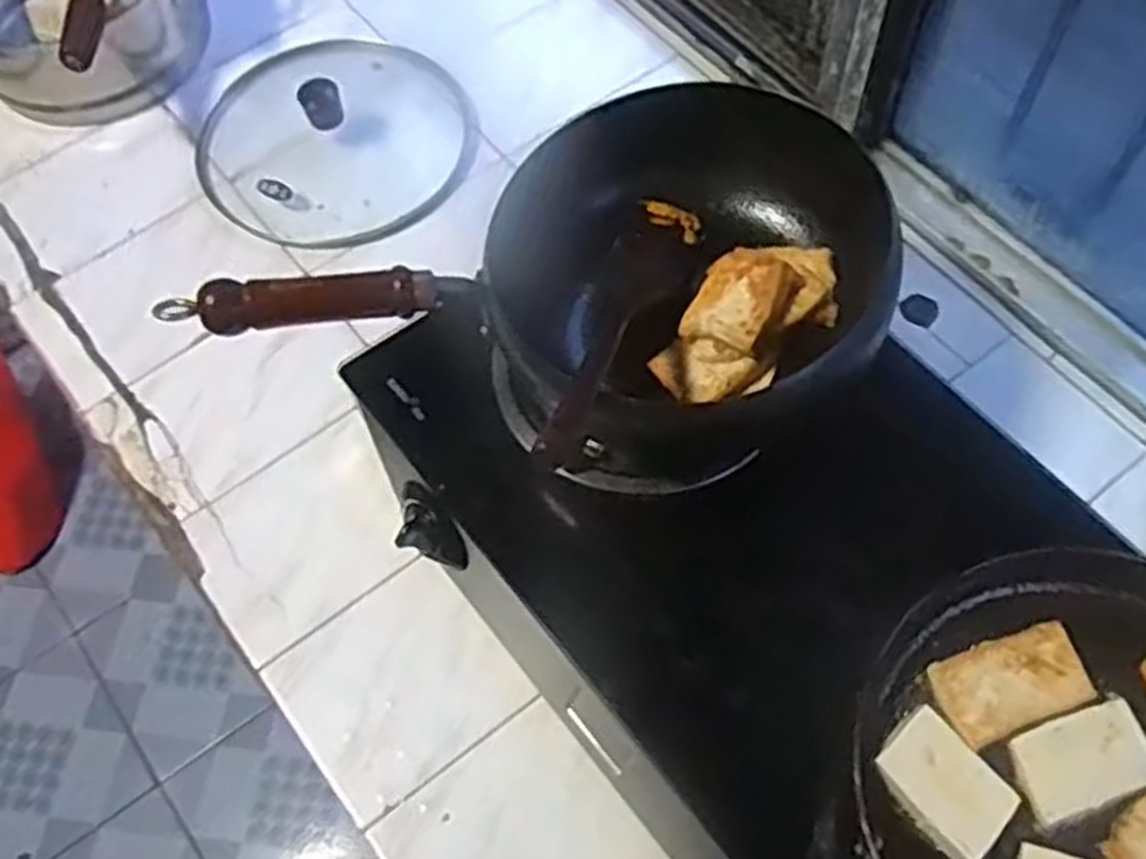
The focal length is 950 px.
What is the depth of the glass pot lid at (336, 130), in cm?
89.0
